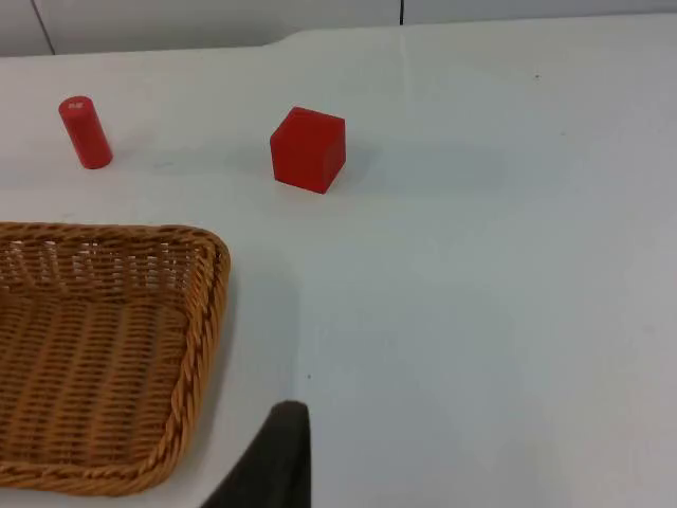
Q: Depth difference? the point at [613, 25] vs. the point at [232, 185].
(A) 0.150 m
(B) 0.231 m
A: A
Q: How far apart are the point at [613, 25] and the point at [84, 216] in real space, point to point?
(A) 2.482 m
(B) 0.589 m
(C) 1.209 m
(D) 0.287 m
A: B
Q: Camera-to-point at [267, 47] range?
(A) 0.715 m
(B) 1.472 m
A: A
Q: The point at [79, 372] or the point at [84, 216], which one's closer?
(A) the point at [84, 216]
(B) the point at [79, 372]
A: B
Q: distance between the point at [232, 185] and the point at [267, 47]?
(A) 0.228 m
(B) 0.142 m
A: A
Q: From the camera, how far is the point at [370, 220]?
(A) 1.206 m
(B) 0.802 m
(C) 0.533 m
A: C
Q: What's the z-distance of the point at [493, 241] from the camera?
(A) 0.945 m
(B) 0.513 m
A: B
